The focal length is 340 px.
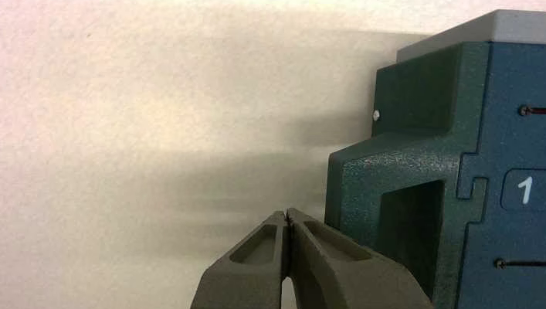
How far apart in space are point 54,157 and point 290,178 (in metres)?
0.132

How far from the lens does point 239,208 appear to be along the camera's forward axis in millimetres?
195

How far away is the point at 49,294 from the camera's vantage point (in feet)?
0.637

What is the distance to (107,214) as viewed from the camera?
190 mm

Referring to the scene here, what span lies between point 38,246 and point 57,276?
22 millimetres

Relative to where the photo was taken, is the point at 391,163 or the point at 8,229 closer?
the point at 391,163

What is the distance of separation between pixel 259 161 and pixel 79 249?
11.9cm

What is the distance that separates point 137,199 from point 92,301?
0.071m

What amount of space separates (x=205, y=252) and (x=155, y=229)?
0.032 m

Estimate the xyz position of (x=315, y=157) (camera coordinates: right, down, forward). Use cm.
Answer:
(2.4, 0.2, 19.1)

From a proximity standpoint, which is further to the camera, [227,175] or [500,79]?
[227,175]

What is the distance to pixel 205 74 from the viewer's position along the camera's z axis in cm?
18.0

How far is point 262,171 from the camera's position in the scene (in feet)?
0.634

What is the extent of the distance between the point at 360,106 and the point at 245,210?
88 millimetres

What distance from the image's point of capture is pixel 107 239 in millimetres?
193

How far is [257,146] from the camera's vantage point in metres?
0.191

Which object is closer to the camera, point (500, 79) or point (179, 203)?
point (500, 79)

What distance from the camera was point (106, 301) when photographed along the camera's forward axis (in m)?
0.198

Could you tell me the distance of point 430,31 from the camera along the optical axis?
0.605 ft

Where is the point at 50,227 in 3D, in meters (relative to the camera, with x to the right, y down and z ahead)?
(-0.129, 0.042, 0.188)

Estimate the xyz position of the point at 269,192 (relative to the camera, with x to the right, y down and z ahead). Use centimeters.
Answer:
(-0.2, 2.2, 19.4)
